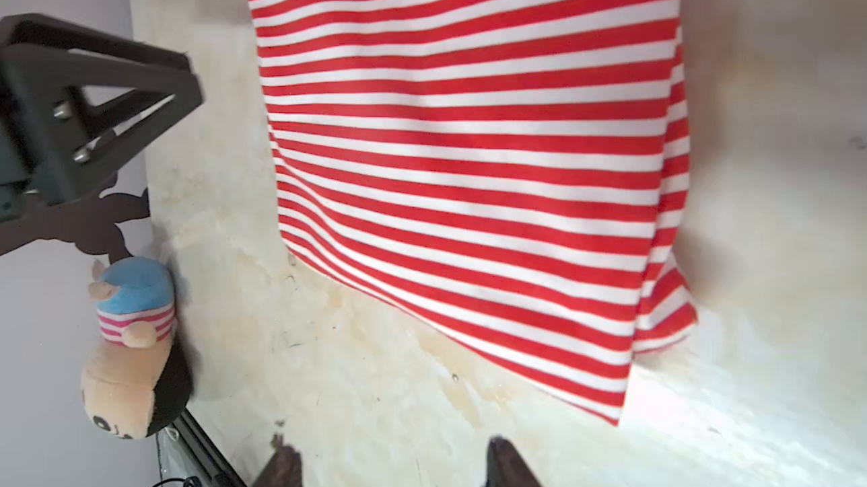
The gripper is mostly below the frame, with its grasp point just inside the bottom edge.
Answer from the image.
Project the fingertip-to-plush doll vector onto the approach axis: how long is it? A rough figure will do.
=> Roughly 26 cm
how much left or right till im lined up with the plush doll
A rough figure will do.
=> Left 25 cm
